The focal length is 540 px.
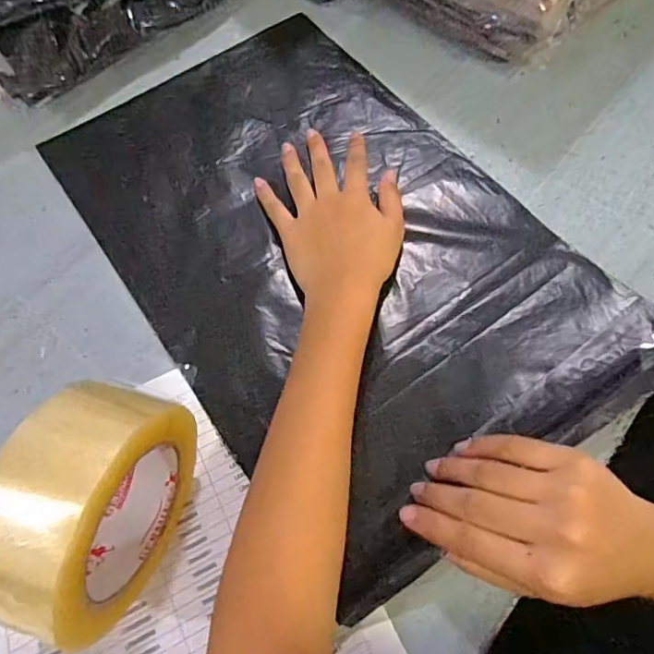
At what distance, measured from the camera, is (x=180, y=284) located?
1.309 ft

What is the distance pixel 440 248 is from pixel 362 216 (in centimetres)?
6.8

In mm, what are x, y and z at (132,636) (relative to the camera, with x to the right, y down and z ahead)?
(-108, 173, 309)

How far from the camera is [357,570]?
30.6 cm

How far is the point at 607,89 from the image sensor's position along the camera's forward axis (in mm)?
453

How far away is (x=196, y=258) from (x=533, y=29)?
32.3 cm

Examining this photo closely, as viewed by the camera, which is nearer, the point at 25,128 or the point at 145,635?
the point at 145,635

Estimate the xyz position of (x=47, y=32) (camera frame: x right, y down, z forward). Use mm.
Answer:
(-227, -240, 437)

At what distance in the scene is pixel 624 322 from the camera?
0.346m

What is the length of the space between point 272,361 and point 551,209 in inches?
9.59

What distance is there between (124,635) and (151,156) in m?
0.345

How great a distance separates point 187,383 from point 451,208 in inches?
9.26

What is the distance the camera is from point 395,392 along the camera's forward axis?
14.07 inches

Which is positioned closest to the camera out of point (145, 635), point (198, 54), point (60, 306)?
point (145, 635)

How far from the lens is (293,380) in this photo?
0.322m

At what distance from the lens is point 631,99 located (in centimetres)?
44.5

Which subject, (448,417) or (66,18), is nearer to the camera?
(448,417)

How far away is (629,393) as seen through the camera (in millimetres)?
322

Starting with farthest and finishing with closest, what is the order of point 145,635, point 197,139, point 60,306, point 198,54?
point 198,54
point 197,139
point 60,306
point 145,635

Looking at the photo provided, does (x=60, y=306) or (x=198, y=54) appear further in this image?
(x=198, y=54)

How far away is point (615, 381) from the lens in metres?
0.330

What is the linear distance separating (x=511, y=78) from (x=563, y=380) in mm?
281

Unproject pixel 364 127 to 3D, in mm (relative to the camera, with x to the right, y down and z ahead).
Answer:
(32, -168, 447)
